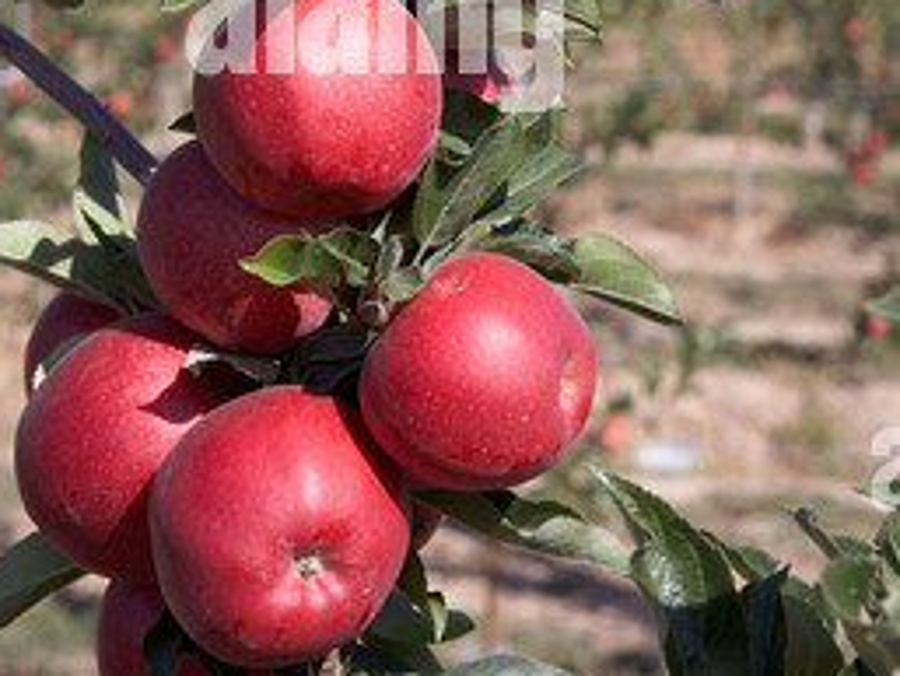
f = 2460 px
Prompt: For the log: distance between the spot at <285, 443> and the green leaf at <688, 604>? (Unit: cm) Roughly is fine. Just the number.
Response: 13

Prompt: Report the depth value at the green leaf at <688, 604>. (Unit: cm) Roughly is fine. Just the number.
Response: 72

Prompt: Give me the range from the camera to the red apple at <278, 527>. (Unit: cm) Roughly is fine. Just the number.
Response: 70

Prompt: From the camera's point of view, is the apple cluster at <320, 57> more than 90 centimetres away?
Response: no

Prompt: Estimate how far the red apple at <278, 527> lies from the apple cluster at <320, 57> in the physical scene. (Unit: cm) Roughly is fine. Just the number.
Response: 13

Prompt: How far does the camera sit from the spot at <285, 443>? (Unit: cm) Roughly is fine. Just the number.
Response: 71

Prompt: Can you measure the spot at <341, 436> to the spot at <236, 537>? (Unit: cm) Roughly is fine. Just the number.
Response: 4

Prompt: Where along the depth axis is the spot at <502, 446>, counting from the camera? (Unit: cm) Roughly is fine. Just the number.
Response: 71

